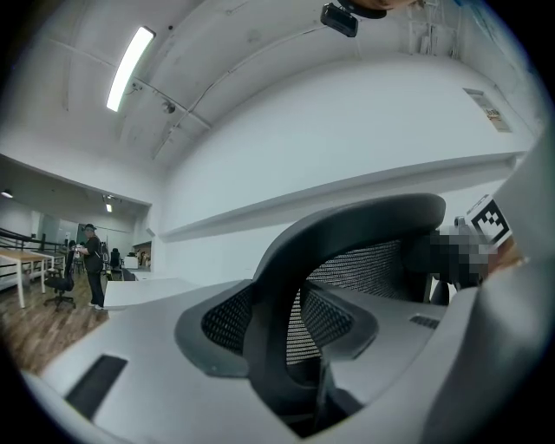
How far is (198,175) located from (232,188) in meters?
0.81

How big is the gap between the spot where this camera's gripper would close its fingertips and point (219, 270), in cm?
130.1

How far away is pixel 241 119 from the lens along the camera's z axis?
1.30 metres

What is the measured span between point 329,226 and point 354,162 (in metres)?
0.77

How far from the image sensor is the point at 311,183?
2.463 feet

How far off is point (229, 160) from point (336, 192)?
1034 mm

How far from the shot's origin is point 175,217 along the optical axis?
5.333 ft

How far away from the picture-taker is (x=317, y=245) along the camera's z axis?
0.283 ft

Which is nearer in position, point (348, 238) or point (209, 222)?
point (348, 238)

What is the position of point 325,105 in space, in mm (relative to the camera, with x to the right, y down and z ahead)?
(379, -895, 803)

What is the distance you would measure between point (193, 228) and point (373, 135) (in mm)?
1986

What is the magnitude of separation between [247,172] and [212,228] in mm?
743

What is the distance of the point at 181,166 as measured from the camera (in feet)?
6.32

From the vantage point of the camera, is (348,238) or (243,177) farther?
(243,177)

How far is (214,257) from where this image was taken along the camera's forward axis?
1.26 meters

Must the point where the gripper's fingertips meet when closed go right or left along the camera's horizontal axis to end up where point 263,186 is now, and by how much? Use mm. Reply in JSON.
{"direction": "left", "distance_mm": 110}

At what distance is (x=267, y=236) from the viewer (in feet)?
3.27

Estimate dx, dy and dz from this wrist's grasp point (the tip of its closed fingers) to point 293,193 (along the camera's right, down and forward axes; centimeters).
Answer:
(9.4, -21.3, 70.3)

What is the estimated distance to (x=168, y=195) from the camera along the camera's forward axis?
200.5 centimetres

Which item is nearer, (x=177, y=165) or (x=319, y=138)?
(x=319, y=138)

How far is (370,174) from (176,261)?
254.0cm

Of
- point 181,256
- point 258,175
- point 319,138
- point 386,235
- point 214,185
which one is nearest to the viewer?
point 386,235

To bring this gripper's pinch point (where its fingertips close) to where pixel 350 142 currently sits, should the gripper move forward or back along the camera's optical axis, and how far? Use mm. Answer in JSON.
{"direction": "forward", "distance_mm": 563}

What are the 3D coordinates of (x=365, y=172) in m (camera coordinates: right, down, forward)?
(0.477, -0.255, 0.610)

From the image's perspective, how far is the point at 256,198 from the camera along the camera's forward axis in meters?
0.93

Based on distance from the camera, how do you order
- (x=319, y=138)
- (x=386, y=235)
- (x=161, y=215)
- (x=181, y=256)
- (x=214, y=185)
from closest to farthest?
(x=386, y=235), (x=319, y=138), (x=214, y=185), (x=181, y=256), (x=161, y=215)

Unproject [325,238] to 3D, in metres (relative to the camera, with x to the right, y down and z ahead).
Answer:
(0.033, 0.013, 0.085)
